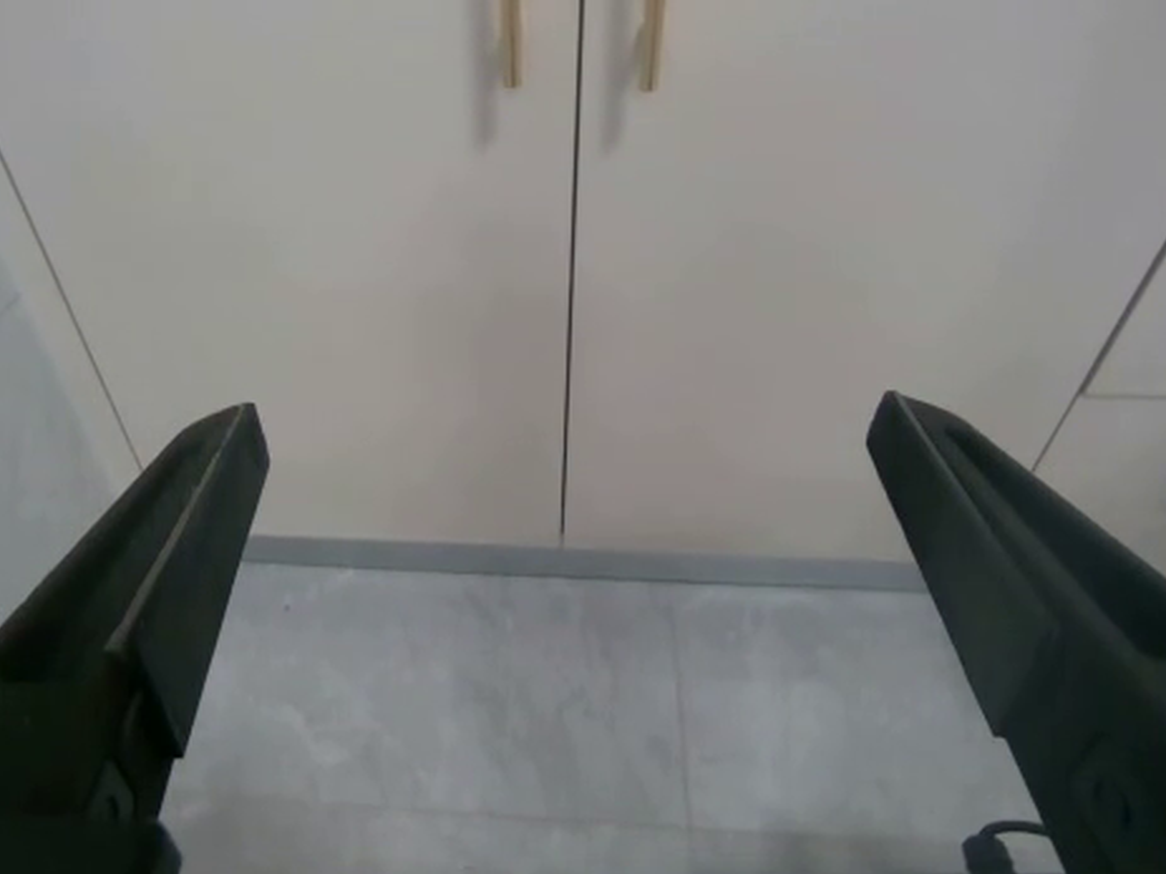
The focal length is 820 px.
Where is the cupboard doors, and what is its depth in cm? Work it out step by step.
Pixel: (338, 253)
Edges: (59, 272), (565, 272)
Apparent size = 565 - 59 = 506 px
Real size ~ 38.0 cm
Depth = focal length * real size / apparent size = 820 * 38.0 / 506 = 61.6 cm
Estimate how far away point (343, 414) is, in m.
0.696
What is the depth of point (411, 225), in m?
0.571
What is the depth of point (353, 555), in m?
0.908
